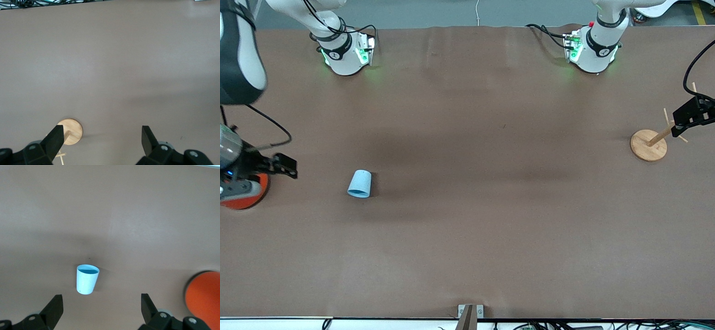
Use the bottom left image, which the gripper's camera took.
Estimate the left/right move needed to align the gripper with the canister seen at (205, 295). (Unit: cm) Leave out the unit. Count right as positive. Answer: 29.5
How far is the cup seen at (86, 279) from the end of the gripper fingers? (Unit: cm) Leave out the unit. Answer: 26.8
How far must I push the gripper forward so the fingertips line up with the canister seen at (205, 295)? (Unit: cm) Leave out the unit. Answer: 21.5
